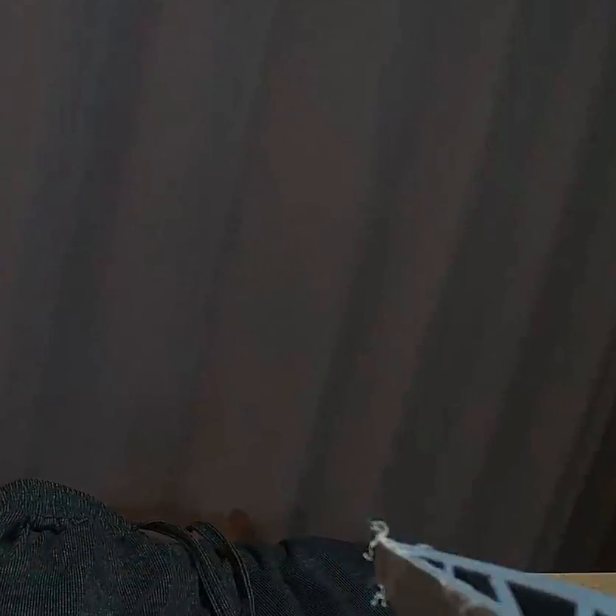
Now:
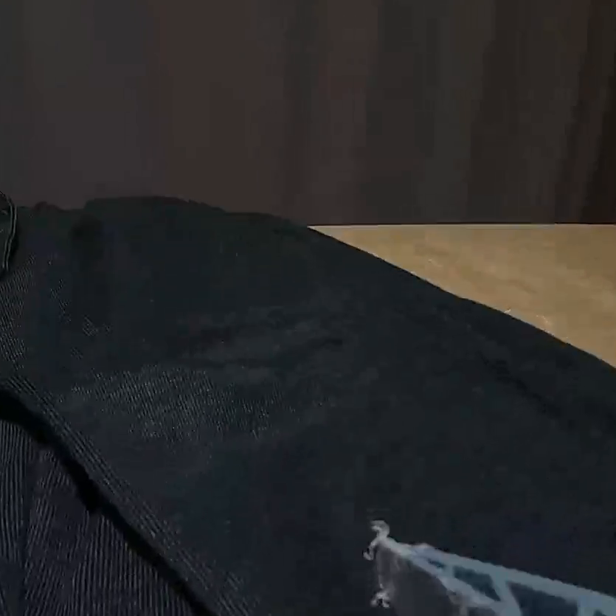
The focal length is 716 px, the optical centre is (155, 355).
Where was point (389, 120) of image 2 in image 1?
[432, 376]
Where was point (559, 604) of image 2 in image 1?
on the gripper
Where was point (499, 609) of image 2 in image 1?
on the gripper
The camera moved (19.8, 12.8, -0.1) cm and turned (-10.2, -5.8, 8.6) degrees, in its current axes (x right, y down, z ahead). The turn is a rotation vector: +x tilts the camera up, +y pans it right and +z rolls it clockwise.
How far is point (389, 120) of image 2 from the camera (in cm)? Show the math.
Match in image 1: (432, 376)
Lens distortion: small
With the camera's turn undone = (432, 376) rotated by (10.2, 5.8, -8.6) degrees = (514, 196)
Disparity in x = 514 − 389 = 125 px
Pixels from centre = 514 − 155 = 359 px
Depth = (focal length × move right − pixels from centre × move ahead) ÷ disparity = (716 × 19.8 − 359 × (-0.1)) ÷ 125 = (14176.8 − (-35.9)) ÷ 125 = 14212.7 ÷ 125 = 113.7 cm
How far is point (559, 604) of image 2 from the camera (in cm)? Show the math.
Match in image 1: it moves with the camera, so can't triangulate
Depth ≈ 8.2 cm
